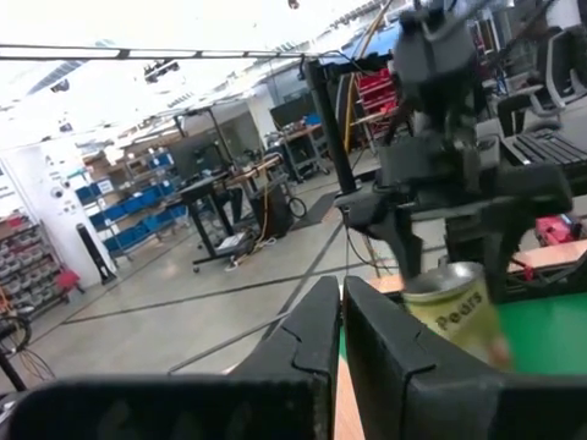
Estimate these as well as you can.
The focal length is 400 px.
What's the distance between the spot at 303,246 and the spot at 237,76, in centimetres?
276.7 centimetres
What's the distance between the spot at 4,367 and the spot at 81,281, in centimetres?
270.6 centimetres
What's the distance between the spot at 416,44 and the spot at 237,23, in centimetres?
537.1 centimetres
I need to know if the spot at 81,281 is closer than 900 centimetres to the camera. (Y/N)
Y
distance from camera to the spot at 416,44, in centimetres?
32.1 centimetres
